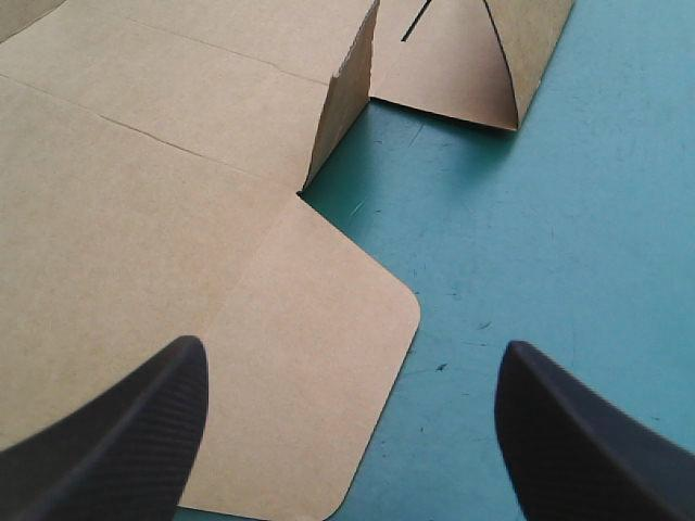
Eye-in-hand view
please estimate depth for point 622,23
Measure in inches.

15.8 in

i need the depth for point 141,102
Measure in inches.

14.8 in

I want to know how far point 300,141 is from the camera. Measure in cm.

35.3 cm

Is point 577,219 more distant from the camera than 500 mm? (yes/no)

No

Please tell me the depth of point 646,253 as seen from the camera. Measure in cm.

30.2 cm

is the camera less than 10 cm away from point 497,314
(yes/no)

No

